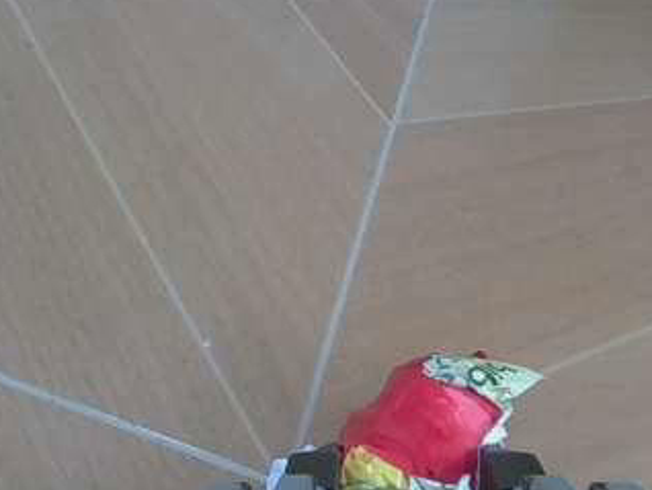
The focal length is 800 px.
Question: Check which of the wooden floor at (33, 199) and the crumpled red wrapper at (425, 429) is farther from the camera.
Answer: The wooden floor

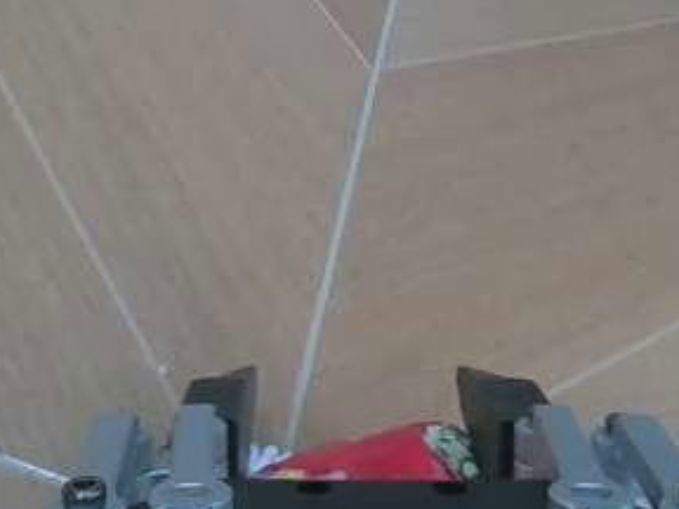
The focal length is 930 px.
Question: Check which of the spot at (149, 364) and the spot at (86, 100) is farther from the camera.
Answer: The spot at (86, 100)

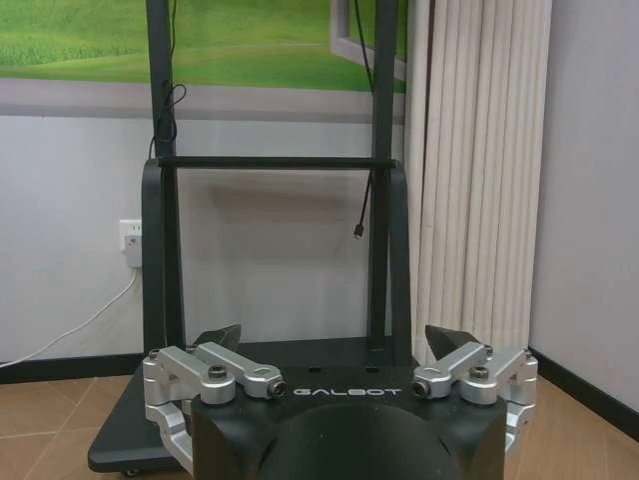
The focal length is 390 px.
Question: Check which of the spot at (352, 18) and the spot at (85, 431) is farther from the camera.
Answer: The spot at (352, 18)

